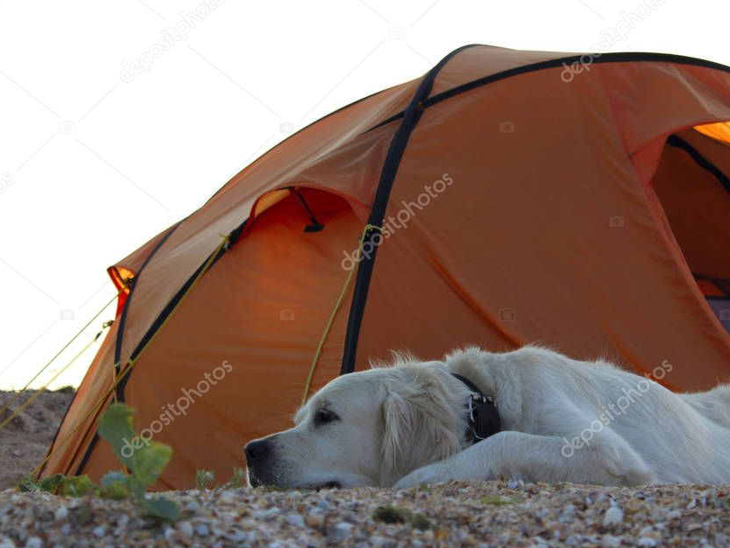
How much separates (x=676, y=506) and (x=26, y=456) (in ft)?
22.6

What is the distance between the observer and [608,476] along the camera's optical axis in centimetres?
396

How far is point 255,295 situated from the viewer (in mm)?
6055

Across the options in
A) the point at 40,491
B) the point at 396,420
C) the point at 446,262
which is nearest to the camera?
the point at 40,491

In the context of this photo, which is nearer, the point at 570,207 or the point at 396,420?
the point at 396,420

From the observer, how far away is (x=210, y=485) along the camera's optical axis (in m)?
5.16

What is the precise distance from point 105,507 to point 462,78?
175 inches

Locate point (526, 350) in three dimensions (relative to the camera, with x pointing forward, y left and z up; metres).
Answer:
(4.52, -0.69, -0.33)

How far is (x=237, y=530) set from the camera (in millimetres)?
2466

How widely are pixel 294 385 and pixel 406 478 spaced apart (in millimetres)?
1849

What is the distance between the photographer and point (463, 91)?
637cm

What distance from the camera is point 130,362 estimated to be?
6.23 metres

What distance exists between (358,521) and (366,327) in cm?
290

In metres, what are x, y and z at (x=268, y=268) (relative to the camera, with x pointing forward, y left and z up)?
(6.10, 0.56, 0.03)

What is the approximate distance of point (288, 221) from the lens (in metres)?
6.20

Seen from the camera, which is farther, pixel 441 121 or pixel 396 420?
pixel 441 121

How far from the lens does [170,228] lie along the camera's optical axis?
741 cm

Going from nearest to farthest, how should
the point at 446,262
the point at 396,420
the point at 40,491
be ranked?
the point at 40,491 < the point at 396,420 < the point at 446,262

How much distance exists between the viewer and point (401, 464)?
13.5 feet

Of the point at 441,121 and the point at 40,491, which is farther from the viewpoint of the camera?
the point at 441,121

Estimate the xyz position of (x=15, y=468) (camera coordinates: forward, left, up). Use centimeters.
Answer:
(827, 277, -154)

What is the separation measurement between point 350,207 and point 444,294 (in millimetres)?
801

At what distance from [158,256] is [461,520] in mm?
4511
